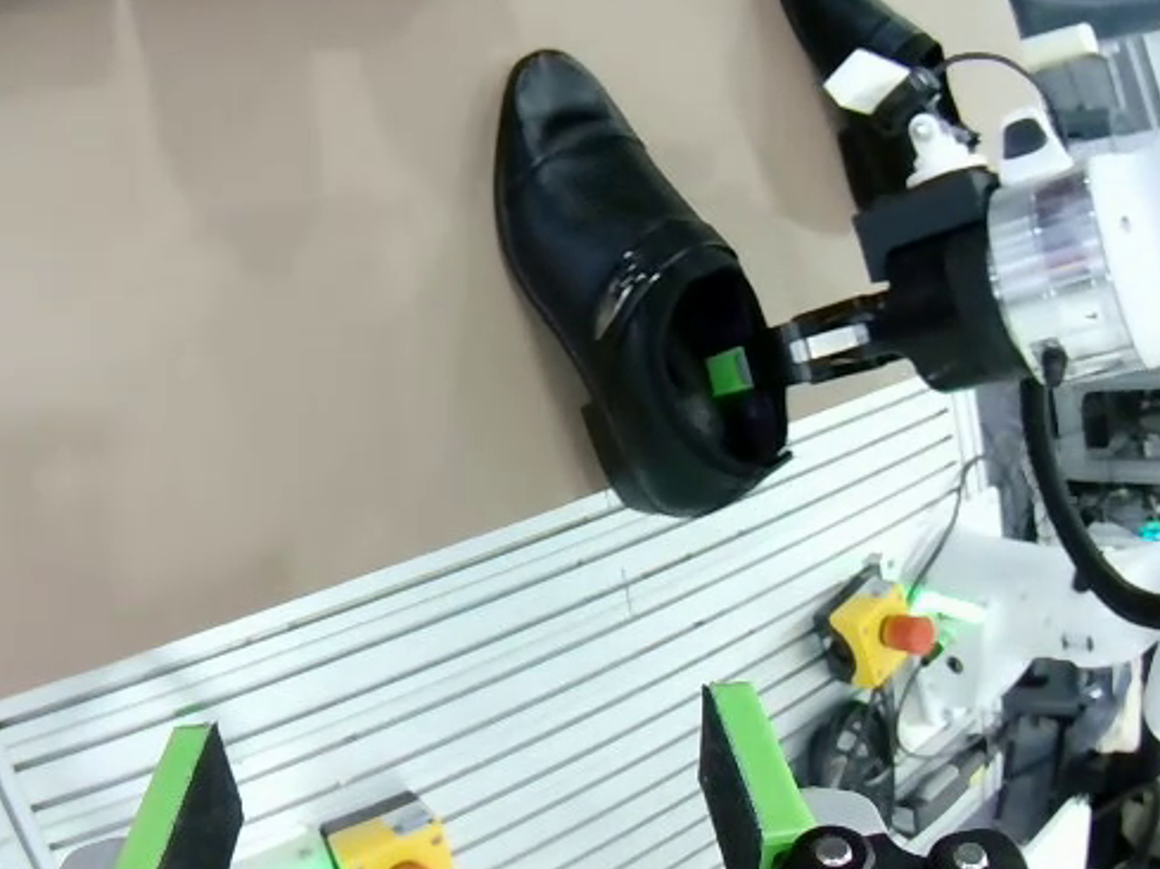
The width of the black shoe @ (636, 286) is 0.101 meters.
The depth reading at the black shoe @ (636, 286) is 0.411 meters.
